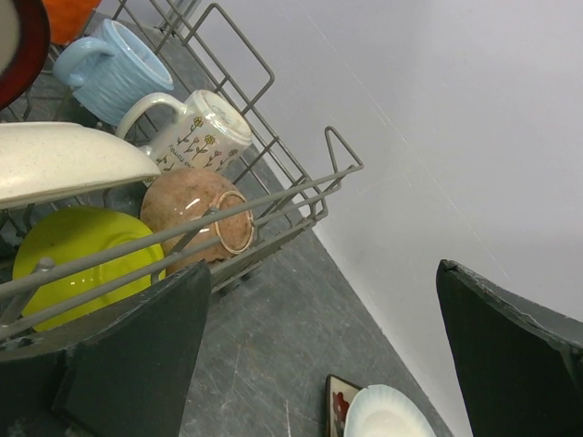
Along the gripper's pointing direction, would the tan bowl near (189,190) lie beyond a 17in advance? Yes or no? no
What's the approach distance from the fingertips to the white plate near (11,166)? 1.7in
Looking at the gripper, is the white plate near (11,166) off to its left or its right? left
Measure the sideways offset of the tan bowl near (189,190) from the jaws. left: 5.2in
